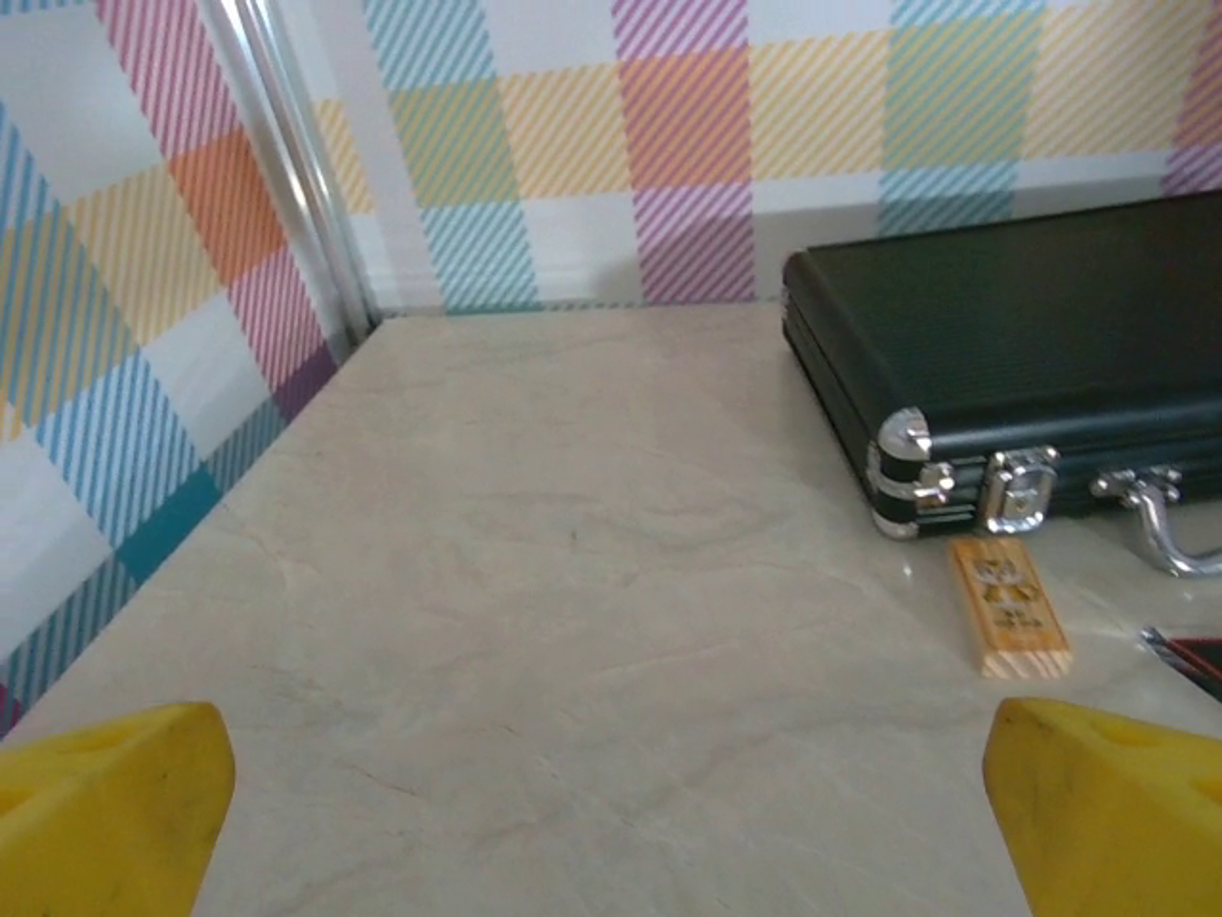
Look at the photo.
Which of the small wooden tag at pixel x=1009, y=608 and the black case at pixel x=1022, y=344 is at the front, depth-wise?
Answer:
Pretty sure it's the small wooden tag.
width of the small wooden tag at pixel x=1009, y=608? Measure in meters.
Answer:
roughly 0.031 meters
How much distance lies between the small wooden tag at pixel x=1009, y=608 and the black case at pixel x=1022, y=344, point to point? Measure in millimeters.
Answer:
Approximately 126 millimeters.
